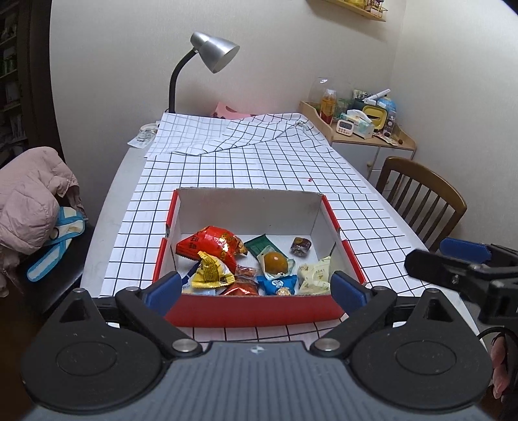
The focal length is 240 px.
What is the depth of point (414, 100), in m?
1.05
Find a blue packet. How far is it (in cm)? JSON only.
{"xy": [275, 287], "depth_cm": 36.9}
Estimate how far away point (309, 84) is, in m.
1.11
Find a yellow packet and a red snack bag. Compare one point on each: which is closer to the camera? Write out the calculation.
Yellow packet: at (213, 274), depth ≈ 33.3 cm
Red snack bag: at (216, 242), depth ≈ 38.6 cm
Comparison: 33.3 < 38.6
Closer: yellow packet
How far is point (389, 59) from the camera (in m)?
1.07
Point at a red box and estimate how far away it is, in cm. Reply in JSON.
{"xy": [285, 215], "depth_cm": 47.9}
